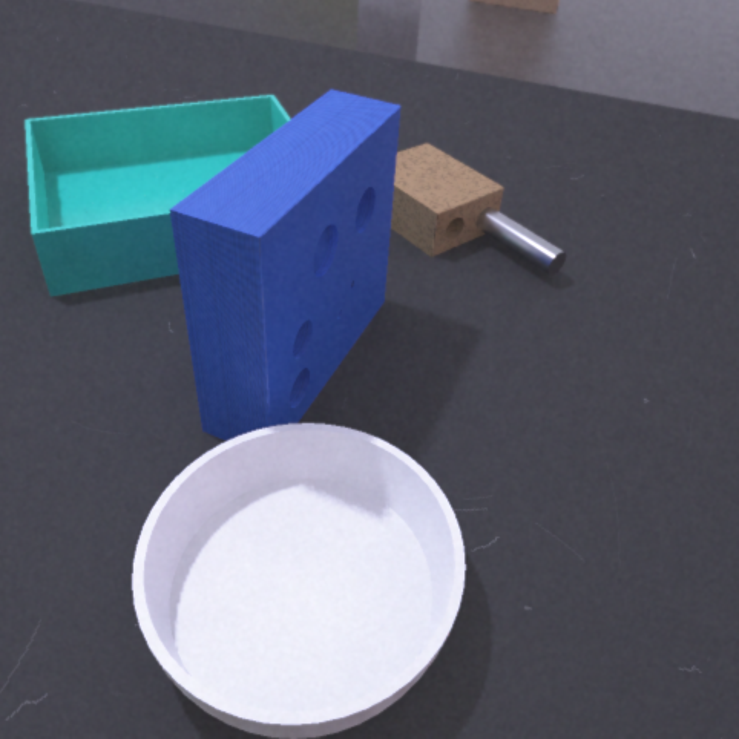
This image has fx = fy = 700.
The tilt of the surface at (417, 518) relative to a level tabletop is 74 deg.
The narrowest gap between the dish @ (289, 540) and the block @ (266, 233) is 7 mm.
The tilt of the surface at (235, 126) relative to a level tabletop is 90 deg.
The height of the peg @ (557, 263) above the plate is 65 mm.
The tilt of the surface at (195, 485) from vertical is 8 deg.
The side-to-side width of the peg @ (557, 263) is 17 mm.
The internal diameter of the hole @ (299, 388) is 20 mm.
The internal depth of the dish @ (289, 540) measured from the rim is 27 mm.
